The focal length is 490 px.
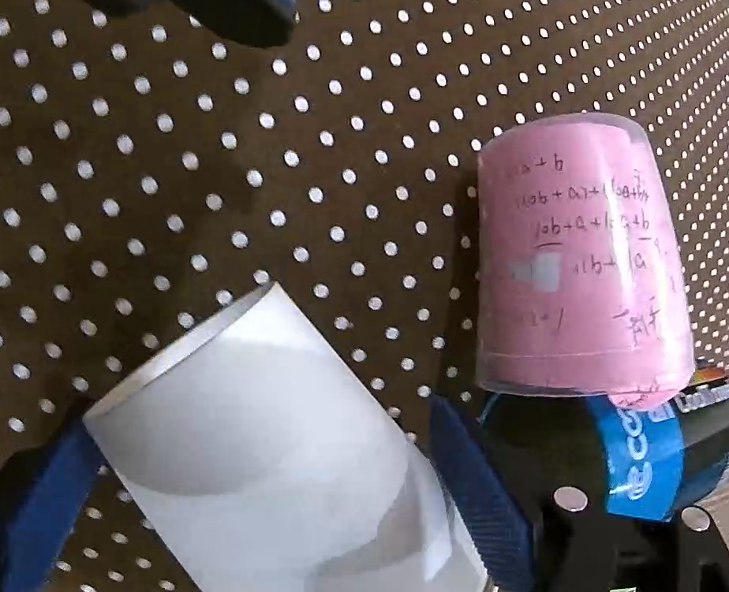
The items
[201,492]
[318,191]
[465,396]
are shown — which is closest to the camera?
[201,492]

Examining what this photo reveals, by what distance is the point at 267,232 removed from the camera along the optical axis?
0.117 m

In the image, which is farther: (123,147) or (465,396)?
(465,396)

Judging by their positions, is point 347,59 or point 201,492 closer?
point 201,492

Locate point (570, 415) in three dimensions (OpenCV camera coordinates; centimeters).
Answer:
(5.9, 3.3, 12.6)

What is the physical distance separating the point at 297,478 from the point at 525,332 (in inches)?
2.55

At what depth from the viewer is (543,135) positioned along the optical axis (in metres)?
0.116

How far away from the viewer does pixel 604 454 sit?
0.117 metres

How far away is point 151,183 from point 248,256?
0.030 metres

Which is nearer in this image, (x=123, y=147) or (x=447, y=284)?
(x=123, y=147)

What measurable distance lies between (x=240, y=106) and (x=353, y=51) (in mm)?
36

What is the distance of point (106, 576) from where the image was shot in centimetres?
11.1

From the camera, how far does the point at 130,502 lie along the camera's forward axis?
0.368 ft

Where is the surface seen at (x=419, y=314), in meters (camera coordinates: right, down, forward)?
(0.016, 0.005, 0.140)

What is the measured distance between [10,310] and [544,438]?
14.8 centimetres

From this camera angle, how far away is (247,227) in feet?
0.378

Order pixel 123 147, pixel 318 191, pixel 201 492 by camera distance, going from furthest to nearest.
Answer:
pixel 318 191
pixel 123 147
pixel 201 492

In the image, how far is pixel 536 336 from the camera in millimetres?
113

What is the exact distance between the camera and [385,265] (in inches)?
5.18

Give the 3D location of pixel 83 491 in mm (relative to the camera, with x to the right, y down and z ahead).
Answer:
(-57, 42, 84)

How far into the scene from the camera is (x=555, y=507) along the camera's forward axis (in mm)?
74

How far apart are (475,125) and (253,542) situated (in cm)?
12.6

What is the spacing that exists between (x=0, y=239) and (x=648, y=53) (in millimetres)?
257
